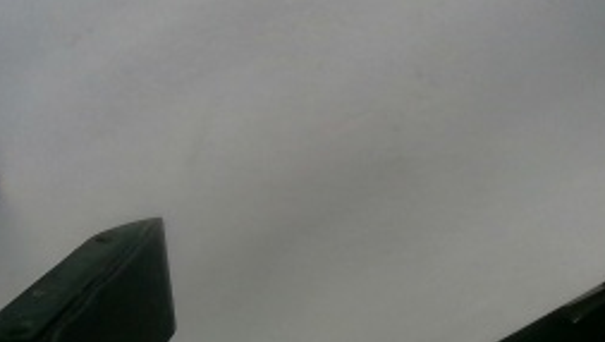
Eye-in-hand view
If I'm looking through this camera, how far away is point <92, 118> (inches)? Estimated at 7.2 in.
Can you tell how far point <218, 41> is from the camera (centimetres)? It's roughly 17.8 cm from the lens.
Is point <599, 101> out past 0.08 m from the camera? Yes.
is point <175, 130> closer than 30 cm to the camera Yes.
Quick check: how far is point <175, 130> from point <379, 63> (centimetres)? Close to 7.3 cm.
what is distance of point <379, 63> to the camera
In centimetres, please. Roughly 17.8 cm.
